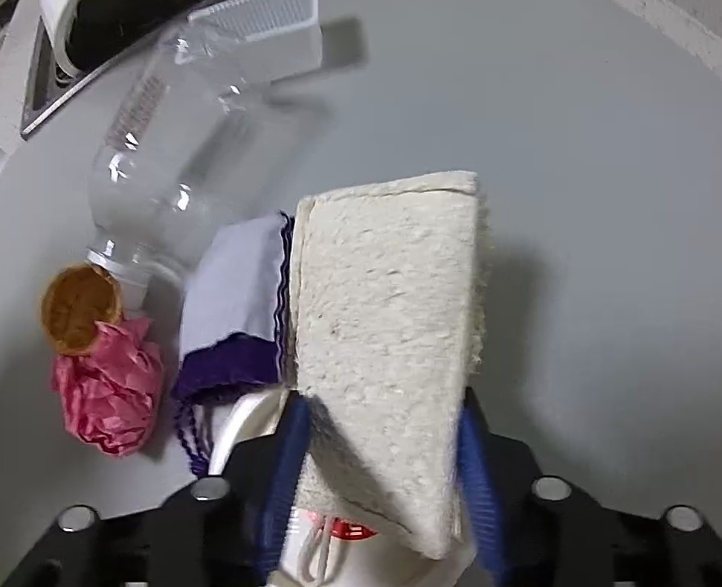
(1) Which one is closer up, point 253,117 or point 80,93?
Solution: point 253,117
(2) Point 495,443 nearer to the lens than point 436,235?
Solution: yes
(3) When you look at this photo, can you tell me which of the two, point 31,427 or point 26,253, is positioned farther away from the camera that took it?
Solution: point 26,253
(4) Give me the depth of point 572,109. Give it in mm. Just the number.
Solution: 189
